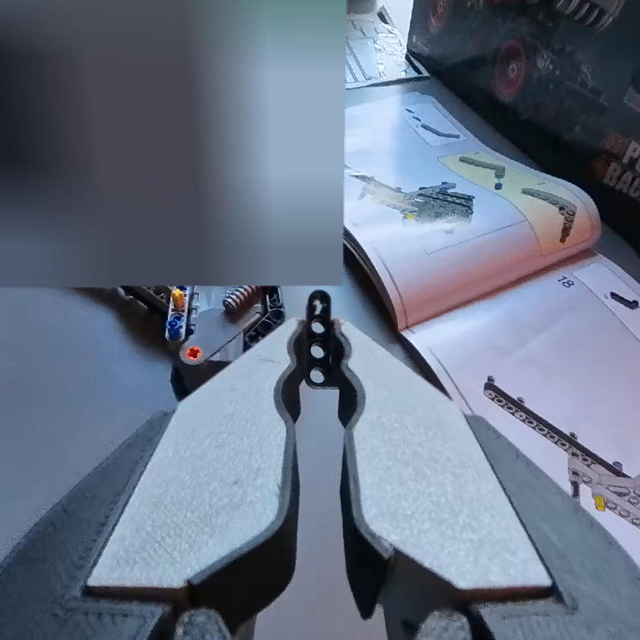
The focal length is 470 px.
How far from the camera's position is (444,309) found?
23.9cm

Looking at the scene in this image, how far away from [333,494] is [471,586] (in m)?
0.130

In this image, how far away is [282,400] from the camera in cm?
9.9

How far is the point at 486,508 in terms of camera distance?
2.85 inches

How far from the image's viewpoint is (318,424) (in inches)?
8.03

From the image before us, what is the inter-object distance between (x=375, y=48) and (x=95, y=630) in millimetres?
448

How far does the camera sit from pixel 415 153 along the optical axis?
0.320 meters

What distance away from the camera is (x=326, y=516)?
179 millimetres

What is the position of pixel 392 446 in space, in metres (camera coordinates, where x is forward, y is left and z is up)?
(0.086, -0.014, -0.024)

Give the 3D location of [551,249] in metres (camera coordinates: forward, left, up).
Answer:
(0.250, -0.121, 0.034)

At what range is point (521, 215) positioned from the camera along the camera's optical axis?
0.830ft

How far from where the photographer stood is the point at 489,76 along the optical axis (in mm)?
335

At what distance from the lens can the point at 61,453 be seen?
7.70 inches

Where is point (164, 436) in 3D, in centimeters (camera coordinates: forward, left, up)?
(8.8, 2.9, -2.3)
